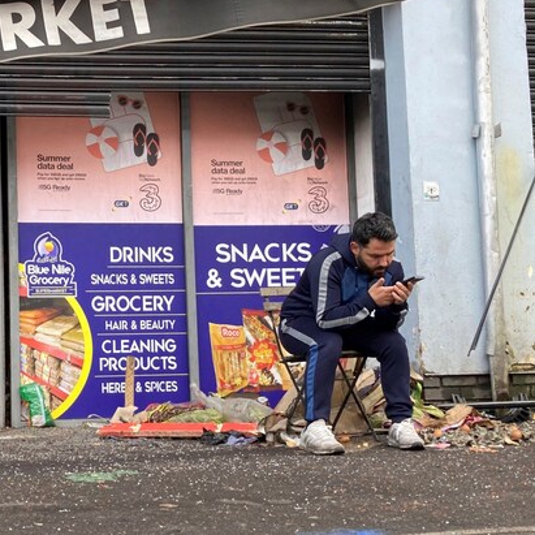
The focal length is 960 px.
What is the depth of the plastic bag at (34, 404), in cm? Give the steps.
Edges: (29, 382), (43, 427)
Real span ≈ 35.5 cm
Span in pixels = √((43 - 29)² + (427 - 382)²) = 47 px
Depth = focal length · real span / span in pixels = 960 · 35.5 / 47 = 725.1 cm
